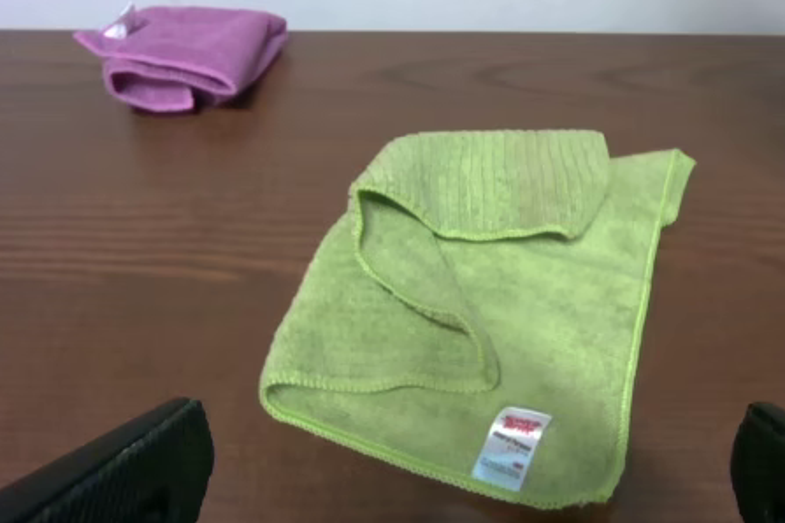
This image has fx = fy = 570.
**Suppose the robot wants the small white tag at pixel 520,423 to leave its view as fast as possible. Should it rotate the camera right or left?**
left

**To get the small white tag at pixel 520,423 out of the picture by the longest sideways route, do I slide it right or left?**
left

